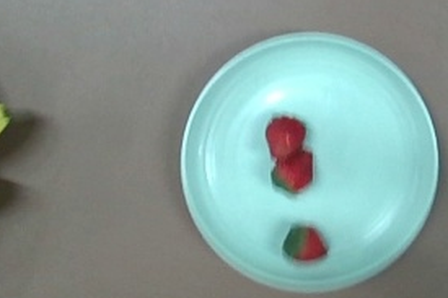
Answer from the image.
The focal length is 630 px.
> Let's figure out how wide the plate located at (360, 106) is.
19.7 centimetres wide.
